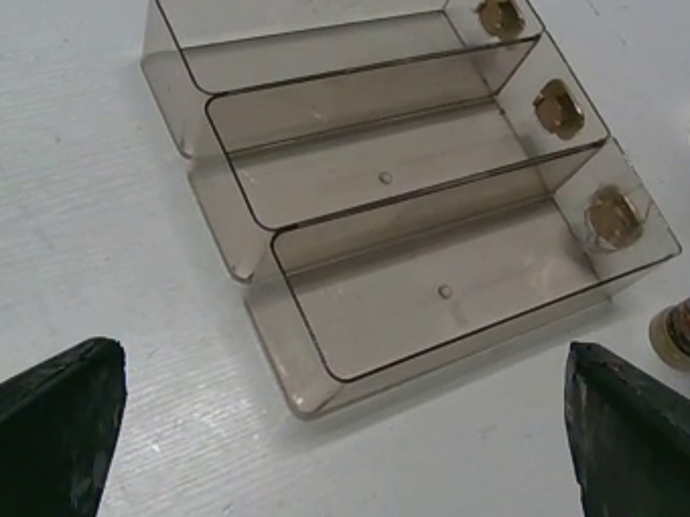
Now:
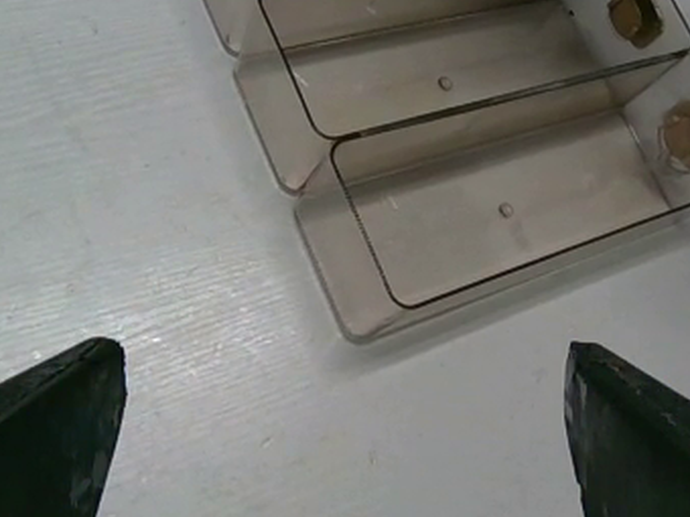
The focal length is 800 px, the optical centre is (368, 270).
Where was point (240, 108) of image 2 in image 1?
[193, 203]
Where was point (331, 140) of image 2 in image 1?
[271, 232]
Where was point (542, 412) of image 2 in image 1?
[489, 469]
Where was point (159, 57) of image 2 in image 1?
[117, 162]
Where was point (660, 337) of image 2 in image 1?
hidden
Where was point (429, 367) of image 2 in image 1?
[379, 433]
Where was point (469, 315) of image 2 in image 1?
[415, 381]
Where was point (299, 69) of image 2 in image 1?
[247, 169]
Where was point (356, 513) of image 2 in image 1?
out of view
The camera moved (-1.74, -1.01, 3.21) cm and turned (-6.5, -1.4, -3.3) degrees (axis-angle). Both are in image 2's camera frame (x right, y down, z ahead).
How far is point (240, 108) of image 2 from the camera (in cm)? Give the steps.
Match in image 1: (193, 203)
Lens distortion: small
Corrected for the turn = (193, 203) rotated by (6.5, 1.4, 3.3) degrees = (217, 101)
Parallax in x = 217 - 240 = -23 px
Pixels from centre = 217 - 368 = -151 px
Depth = (focal length * move right - pixels from centre * move ahead) / parallax = (800 * (-1.74) - (-151) * 3.21) / (-23) = (-1392 - (-484.71)) / (-23) = -907.29 / (-23) = 39.4 cm
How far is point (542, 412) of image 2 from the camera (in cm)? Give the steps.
Match in image 1: (489, 469)
Lens distortion: small
Corrected for the turn = (489, 469) rotated by (6.5, 1.4, 3.3) degrees = (497, 382)
Parallax in x = 497 - 542 = -45 px
Pixels from centre = 497 - 368 = 129 px
Depth = (focal length * move right - pixels from centre * move ahead) / parallax = (800 * (-1.74) - 129 * 3.21) / (-45) = (-1392 - 414.09) / (-45) = -1806.09 / (-45) = 40.1 cm
